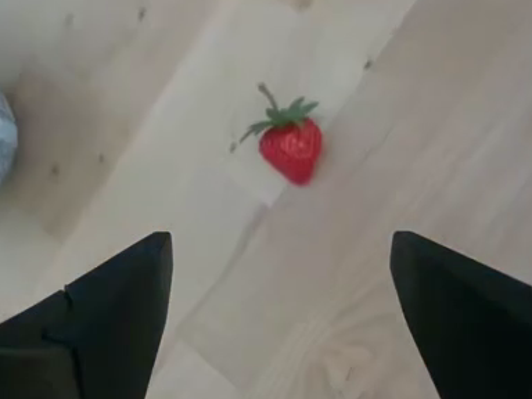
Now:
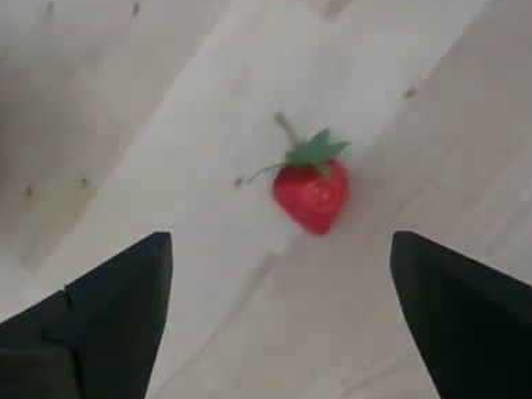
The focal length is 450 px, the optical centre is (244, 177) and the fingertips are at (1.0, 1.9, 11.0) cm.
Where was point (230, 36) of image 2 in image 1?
[219, 30]
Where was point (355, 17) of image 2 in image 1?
[319, 8]
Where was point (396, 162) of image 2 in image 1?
[360, 123]
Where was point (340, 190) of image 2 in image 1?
[313, 143]
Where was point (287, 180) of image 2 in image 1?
[272, 139]
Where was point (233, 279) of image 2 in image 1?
[231, 230]
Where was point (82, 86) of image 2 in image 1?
[98, 82]
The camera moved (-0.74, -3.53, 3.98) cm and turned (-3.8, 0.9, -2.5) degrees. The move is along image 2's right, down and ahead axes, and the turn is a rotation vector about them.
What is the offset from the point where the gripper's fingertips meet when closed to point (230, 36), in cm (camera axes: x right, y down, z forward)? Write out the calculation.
Match in image 1: (219, 30)
Lens distortion: small
Without the rotation = (219, 30) rotated by (3.8, -0.9, 2.5) degrees = (218, -5)
Shift in y = -5 - 36 = -41 px
Pixels from centre = -5 - 177 = -182 px
Depth = (focal length * move down - pixels from centre * move ahead) / shift = (450 * (-3.53) - (-182) * 3.98) / (-41) = (-1588.5 - (-724.36)) / (-41) = -864.14 / (-41) = 21.1 cm
Right of the camera = (x - centre x) * depth / focal length = (230 - 244) * 21.1 / 450 = -0.7 cm
Down from the camera = (y - centre y) * depth / focal length = (36 - 177) * 21.1 / 450 = -6.6 cm
Offset = (right, down, depth) - fingertips = (-0.7, -6.6, 21.1) - (1.0, 1.9, 11.0) = (-1.7, -8.5, 10.1) cm
If I closed now, would that point be between the fingertips? no
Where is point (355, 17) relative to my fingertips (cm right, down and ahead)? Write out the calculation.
Match in image 1: (319, 8)
Lens distortion: small
Without the rotation = (319, 8) rotated by (3.8, -0.9, 2.5) degrees = (322, -23)
Shift in y = -23 - 17 = -40 px
Pixels from centre = -23 - 177 = -200 px
Depth = (focal length * move down - pixels from centre * move ahead) / shift = (450 * (-3.53) - (-200) * 3.98) / (-40) = (-1588.5 - (-796)) / (-40) = -792.5 / (-40) = 19.8 cm
Right of the camera = (x - centre x) * depth / focal length = (355 - 244) * 19.8 / 450 = 4.9 cm
Down from the camera = (y - centre y) * depth / focal length = (17 - 177) * 19.8 / 450 = -7.0 cm
Offset = (right, down, depth) - fingertips = (4.9, -7.0, 19.8) - (1.0, 1.9, 11.0) = (3.9, -8.9, 8.8) cm
If I closed now, would that point be between the fingertips? no
